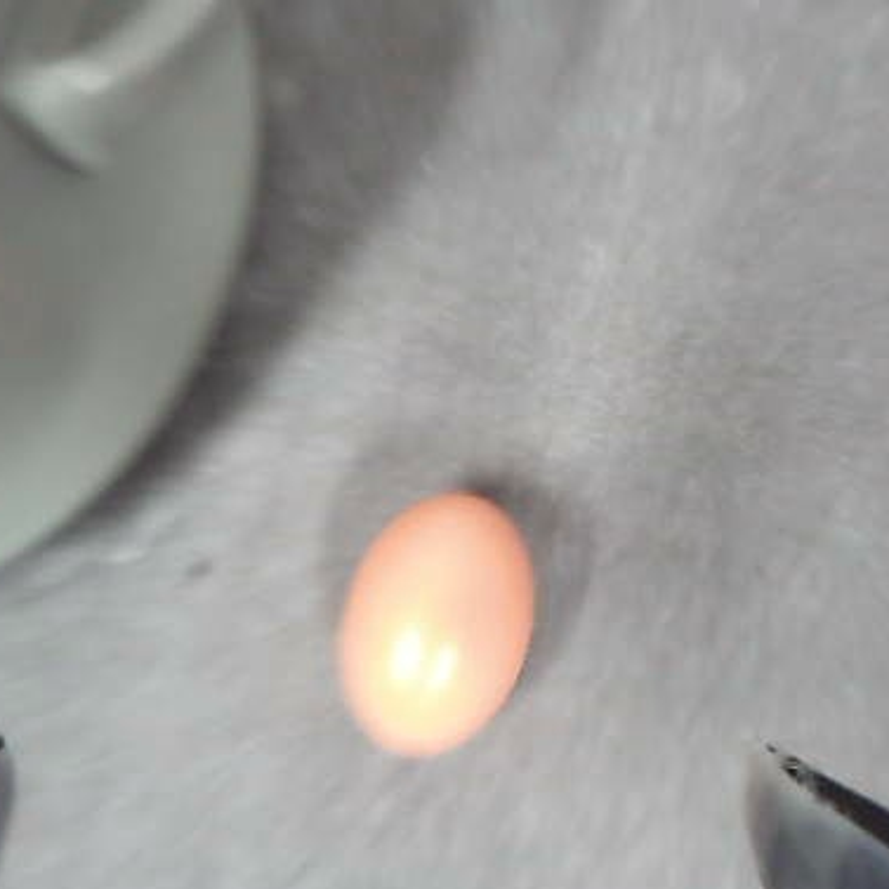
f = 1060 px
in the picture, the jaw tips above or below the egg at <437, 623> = below
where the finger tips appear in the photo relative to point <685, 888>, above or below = above
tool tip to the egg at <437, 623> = 0.10 meters
